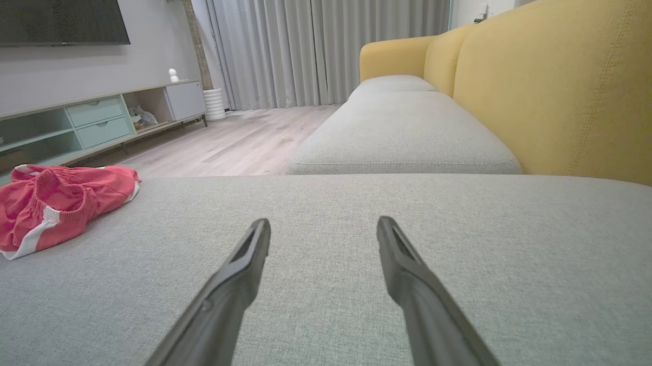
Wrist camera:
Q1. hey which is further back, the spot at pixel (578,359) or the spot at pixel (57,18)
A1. The spot at pixel (57,18)

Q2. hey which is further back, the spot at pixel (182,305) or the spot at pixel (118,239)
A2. The spot at pixel (118,239)

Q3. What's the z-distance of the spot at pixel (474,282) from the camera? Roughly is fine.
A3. Approx. 8 in

